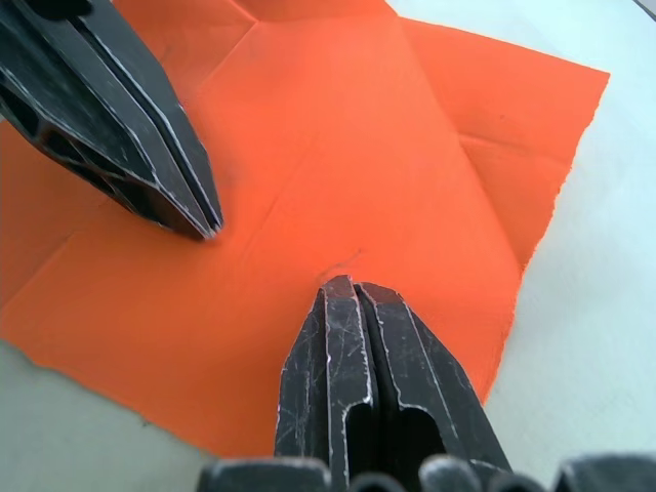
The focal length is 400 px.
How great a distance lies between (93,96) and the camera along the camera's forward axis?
81mm

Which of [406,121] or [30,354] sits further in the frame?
[406,121]

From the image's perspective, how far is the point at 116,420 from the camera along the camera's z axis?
0.089m

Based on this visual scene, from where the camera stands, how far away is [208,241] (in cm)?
10.9

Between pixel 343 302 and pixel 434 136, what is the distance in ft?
0.254

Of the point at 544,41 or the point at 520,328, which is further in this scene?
the point at 544,41

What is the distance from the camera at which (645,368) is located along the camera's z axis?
0.104 metres

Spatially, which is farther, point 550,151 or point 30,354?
point 550,151

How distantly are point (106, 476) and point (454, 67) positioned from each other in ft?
0.503

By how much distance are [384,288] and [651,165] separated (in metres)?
0.106

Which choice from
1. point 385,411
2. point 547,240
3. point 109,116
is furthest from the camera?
point 547,240

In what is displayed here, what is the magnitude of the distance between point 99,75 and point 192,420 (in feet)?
0.248

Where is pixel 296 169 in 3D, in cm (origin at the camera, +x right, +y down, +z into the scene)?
(-0.9, -2.2, 11.7)

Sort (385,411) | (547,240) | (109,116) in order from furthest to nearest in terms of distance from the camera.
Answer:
(547,240) > (109,116) > (385,411)

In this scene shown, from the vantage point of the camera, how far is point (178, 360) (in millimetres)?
93

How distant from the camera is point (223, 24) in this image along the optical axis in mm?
139

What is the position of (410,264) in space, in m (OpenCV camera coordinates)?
(0.023, 0.006, 0.112)

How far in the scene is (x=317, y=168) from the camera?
11.7 cm

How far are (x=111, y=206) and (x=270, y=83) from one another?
63mm

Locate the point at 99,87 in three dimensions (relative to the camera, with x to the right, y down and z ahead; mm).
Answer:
(-47, -32, 81)

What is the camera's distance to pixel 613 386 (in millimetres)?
102

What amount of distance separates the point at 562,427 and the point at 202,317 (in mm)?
93

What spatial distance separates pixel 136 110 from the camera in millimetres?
87
